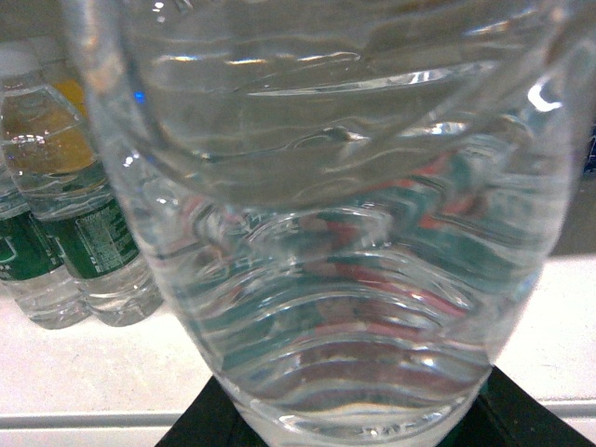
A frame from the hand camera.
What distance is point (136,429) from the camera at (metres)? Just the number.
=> 0.249
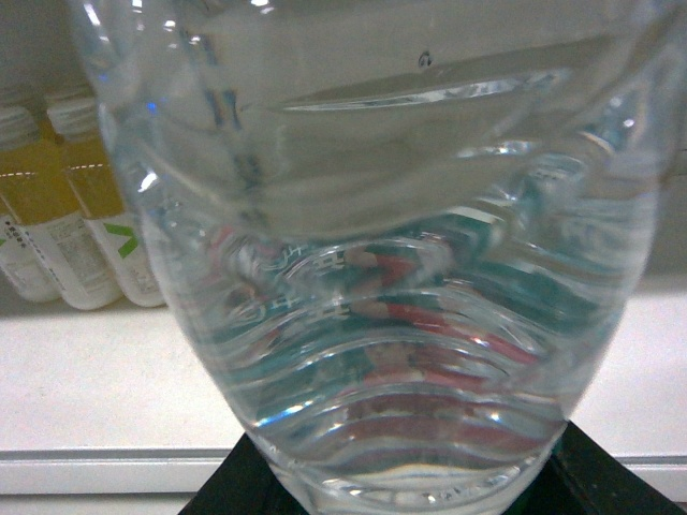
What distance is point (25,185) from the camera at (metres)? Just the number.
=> 0.332
